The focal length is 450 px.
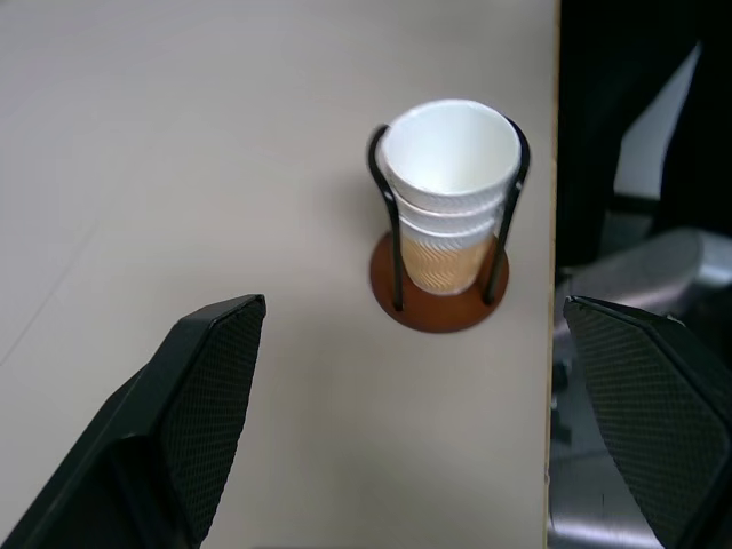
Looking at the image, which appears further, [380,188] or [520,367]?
[520,367]

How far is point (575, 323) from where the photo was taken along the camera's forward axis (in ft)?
0.333

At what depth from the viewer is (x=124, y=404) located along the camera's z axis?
0.204 feet

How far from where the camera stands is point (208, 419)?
2.83 inches

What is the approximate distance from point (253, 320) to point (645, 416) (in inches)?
2.97

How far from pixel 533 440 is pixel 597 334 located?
22.3 cm

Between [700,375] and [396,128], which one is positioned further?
[396,128]

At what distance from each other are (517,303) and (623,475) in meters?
0.258

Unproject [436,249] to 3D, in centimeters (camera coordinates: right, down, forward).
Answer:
(4.2, -1.6, 26.8)

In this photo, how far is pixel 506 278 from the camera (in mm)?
334

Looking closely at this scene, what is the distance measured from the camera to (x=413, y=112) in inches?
9.98

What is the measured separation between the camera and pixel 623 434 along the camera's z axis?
3.19 inches

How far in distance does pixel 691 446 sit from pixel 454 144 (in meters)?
0.217

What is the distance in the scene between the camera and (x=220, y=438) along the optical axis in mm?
76

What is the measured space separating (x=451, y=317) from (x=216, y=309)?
9.95 inches

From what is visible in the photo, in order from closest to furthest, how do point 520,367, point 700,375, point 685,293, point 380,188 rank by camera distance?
point 700,375
point 380,188
point 520,367
point 685,293

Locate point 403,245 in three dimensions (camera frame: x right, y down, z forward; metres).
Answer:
(0.024, -0.020, 0.288)

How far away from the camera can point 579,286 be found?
1.879ft

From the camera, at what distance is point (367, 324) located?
0.334 meters

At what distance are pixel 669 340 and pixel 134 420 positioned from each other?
8.2 cm

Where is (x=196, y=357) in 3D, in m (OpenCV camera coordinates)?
(-0.026, 0.012, 0.069)

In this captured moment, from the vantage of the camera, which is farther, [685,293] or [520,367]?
[685,293]

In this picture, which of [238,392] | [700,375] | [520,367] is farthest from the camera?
[520,367]
